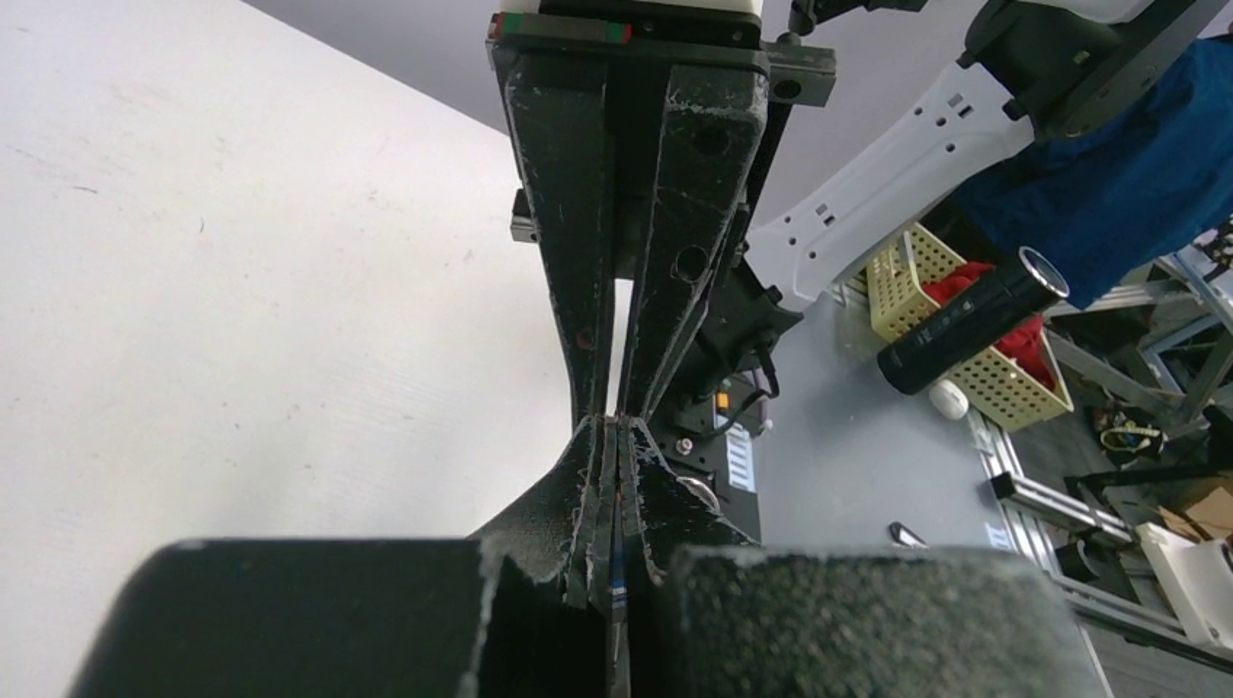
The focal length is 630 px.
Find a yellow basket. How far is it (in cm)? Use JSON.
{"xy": [900, 306], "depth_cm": 80.3}
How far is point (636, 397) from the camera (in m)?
0.176
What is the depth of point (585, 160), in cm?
14.6
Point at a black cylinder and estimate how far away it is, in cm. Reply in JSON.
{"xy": [1021, 287], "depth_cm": 66.7}
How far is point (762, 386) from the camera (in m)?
0.648
